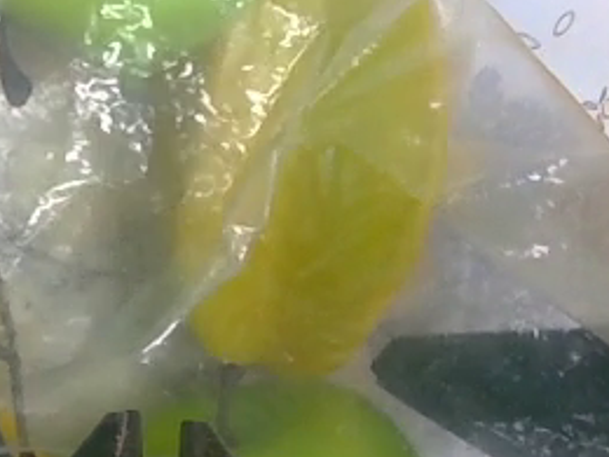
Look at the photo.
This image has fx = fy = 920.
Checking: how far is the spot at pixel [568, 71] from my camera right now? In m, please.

0.263 m

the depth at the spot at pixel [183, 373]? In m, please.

0.173 m

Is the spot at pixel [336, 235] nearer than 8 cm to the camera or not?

No

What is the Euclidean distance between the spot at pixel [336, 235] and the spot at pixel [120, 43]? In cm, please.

5.5 cm

